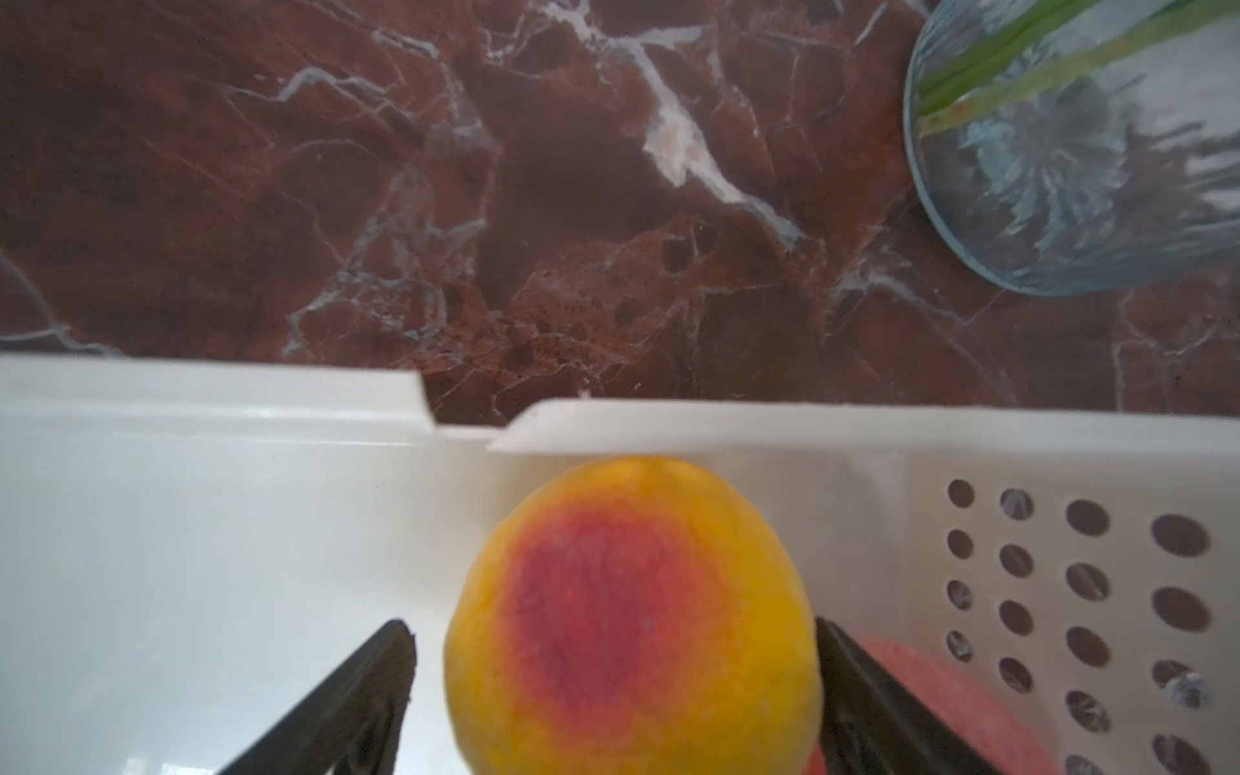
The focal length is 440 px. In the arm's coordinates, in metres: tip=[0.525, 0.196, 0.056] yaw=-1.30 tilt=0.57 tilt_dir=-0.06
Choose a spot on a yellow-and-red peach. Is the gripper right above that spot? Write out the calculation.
Yellow-and-red peach: at (630, 618)
Where the gripper would land: (608, 639)
Offset right in the picture ≈ -0.001 m
Offset up in the picture ≈ 0.014 m
Picture right, in the arm's axes = (cos(yaw), sin(yaw)) = (cos(-1.30), sin(-1.30)) = (0.267, -0.964)
Picture up, in the arm's axes = (-sin(yaw), cos(yaw)) = (0.964, 0.267)
Move = offset right · picture right + offset up · picture up = -0.001 · (0.267, -0.964) + 0.014 · (0.964, 0.267) = (0.013, 0.005) m
New position = tip + move = (0.525, 0.196) + (0.013, 0.005) = (0.538, 0.201) m
Length of the move = √(0.013² + 0.005²) = 0.014 m
Lined up (within 0.02 m)? 0.014 < 0.02, so yes
